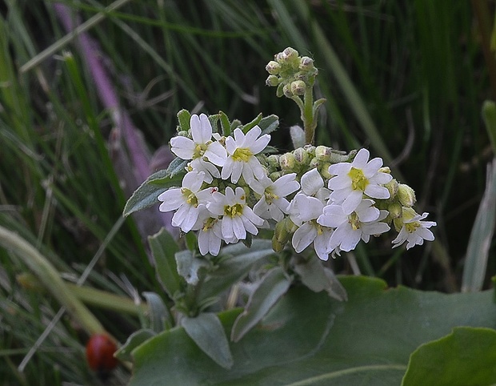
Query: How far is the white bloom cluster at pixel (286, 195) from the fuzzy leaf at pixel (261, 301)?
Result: I'd say 4cm.
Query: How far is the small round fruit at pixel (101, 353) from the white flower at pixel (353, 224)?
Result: I'd say 8cm.
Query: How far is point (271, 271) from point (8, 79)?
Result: I'd say 9cm.
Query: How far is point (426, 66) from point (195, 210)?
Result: I'd say 10cm.
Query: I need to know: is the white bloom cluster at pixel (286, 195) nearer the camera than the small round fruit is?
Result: Yes.
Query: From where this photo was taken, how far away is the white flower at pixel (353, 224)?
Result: About 14cm.
